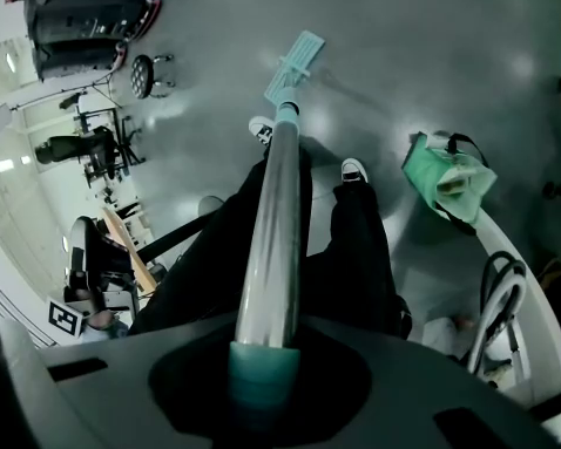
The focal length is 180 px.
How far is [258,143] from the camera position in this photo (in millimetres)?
939

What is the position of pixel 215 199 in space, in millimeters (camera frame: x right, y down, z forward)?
(-528, -200, 1371)

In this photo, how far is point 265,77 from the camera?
73.3 centimetres

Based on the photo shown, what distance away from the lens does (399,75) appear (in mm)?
480

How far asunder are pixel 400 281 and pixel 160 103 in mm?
2250

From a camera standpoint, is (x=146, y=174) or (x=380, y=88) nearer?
(x=380, y=88)

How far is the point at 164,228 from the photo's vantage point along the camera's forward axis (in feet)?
8.082

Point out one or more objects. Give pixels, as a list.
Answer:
- handle (278,225)

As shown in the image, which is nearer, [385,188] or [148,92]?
[385,188]

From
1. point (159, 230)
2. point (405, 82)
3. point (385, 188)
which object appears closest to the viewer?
point (405, 82)

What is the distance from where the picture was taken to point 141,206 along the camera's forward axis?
274.5 cm

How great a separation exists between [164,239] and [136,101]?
1.781m

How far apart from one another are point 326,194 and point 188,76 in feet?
4.097

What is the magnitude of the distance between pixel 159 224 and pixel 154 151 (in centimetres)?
141.7

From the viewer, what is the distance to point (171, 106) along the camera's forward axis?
1.138 meters

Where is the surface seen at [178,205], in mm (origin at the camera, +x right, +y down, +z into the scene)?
(-1145, -211, 1812)

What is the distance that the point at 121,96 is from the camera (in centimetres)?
150.7

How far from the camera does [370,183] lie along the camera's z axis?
740mm
